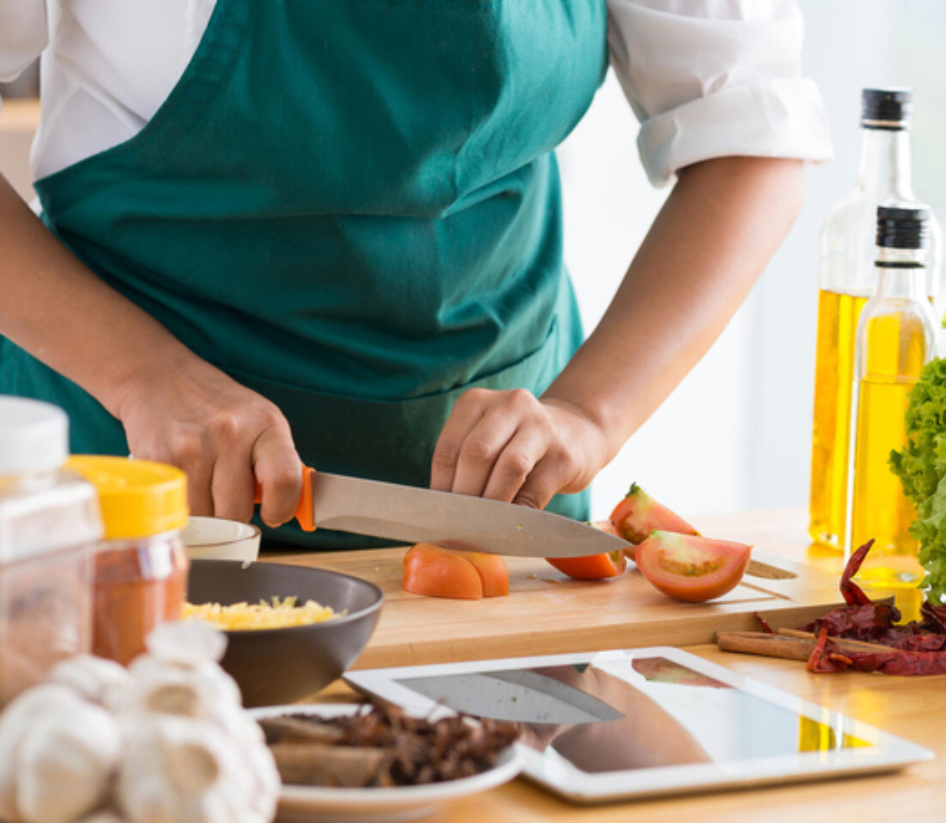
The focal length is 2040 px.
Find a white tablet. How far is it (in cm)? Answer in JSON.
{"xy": [649, 724], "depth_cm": 98.6}
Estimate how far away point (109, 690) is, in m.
0.78
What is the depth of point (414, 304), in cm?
137.4
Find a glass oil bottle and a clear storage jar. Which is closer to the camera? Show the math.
Glass oil bottle: pixel (853, 295), depth ≈ 136.7 cm
Clear storage jar: pixel (136, 551), depth ≈ 85.0 cm
Comparison: 85.0 < 136.7
Closer: clear storage jar
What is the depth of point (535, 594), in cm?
122.4
